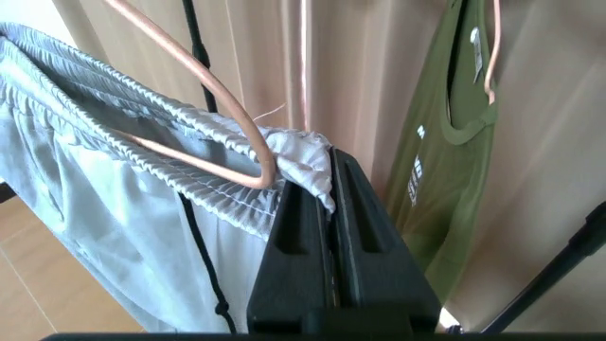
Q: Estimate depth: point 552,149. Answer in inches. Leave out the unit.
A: 19.7
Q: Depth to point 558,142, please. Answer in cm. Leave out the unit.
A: 48.8
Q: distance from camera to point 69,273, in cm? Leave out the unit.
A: 124.0
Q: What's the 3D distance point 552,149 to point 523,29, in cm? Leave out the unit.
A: 21.8
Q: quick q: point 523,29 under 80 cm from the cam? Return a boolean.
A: True
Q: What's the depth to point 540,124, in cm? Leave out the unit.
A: 48.0
